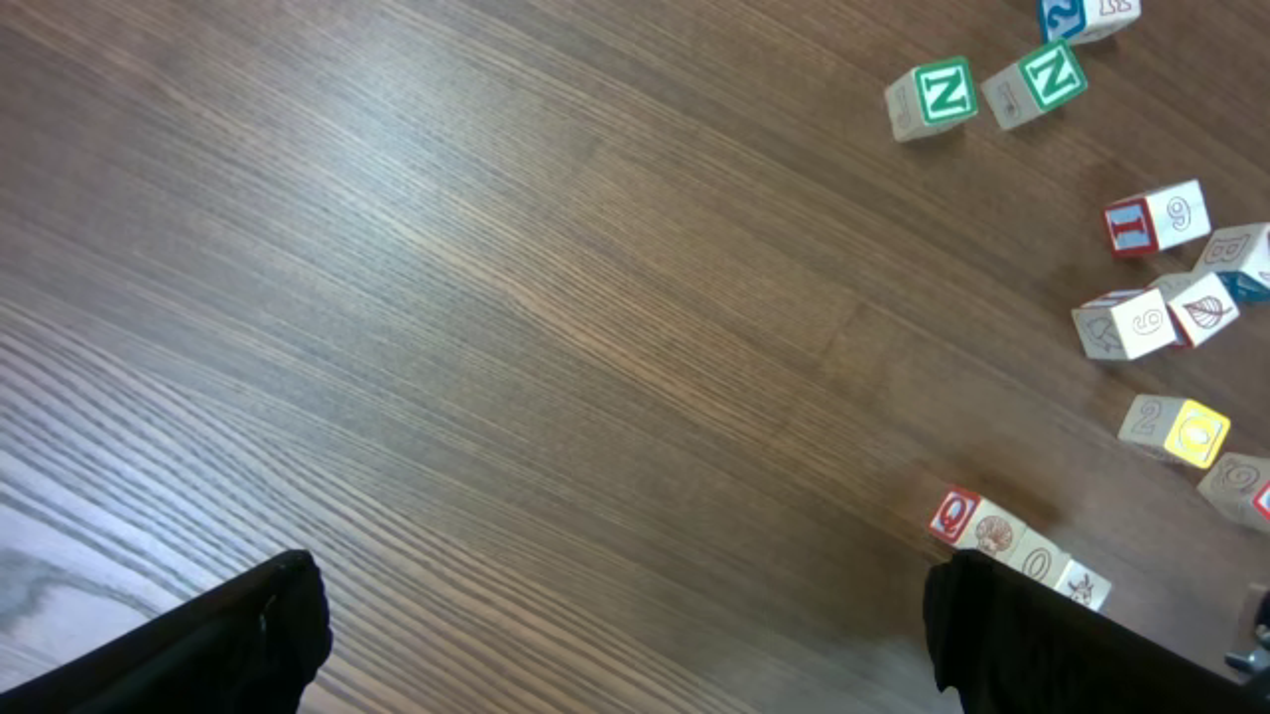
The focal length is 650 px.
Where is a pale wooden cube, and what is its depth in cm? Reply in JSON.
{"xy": [1126, 330], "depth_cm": 33.3}
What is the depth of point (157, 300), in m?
0.321
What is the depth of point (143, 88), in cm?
31.8
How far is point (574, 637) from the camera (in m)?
0.344
